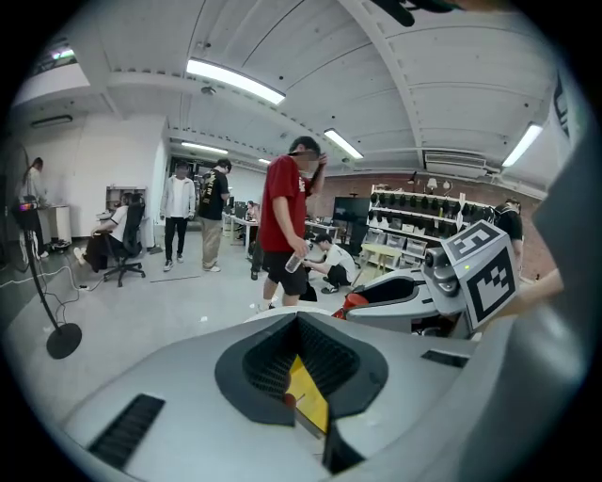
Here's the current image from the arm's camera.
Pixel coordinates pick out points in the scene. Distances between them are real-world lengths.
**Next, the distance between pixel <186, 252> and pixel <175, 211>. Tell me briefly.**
Straight-line distance, pixel <186, 252> to pixel <175, 211>: 1.09 meters.

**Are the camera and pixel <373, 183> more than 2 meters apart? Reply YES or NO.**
YES

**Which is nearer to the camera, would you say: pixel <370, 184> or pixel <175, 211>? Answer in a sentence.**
Of pixel <370, 184> and pixel <175, 211>, the one in front from the camera's view is pixel <175, 211>.

